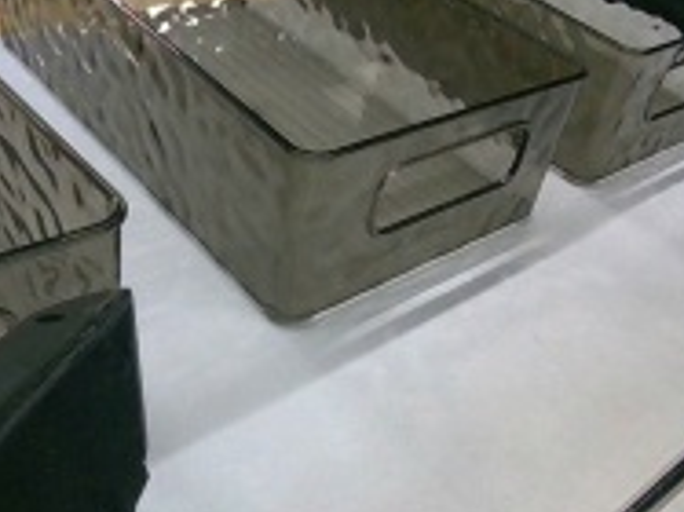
| camera depth of the spot at (31, 418) | 6.8 cm |
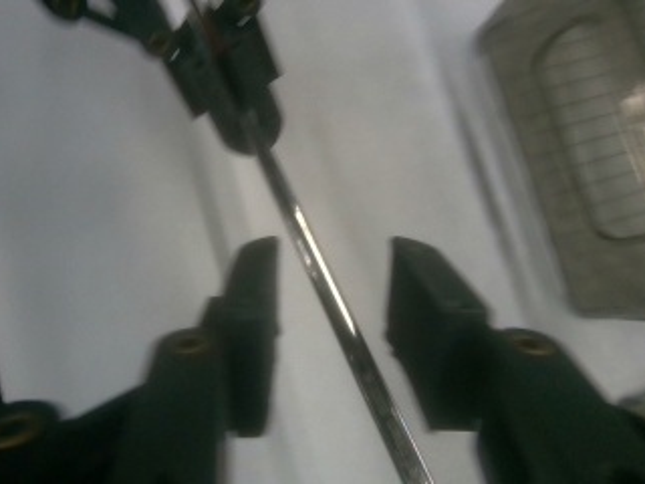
| camera depth of the spot at (323, 335) | 19.0 cm |
